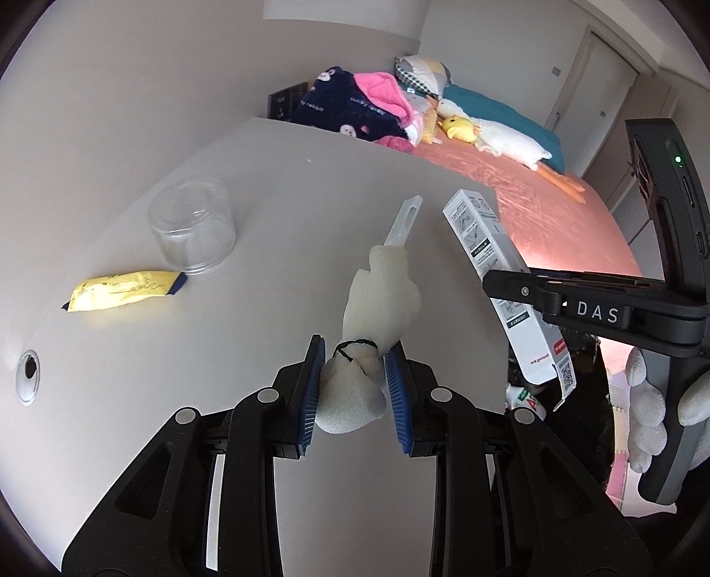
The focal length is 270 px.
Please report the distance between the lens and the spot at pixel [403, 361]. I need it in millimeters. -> about 100 mm
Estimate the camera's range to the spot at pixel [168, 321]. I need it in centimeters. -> about 20.0 cm
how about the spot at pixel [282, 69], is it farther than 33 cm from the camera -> yes
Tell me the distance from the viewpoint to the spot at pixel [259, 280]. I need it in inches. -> about 9.6 in
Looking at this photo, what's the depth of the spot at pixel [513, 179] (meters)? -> about 1.164 m
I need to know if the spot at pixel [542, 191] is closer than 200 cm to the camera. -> yes
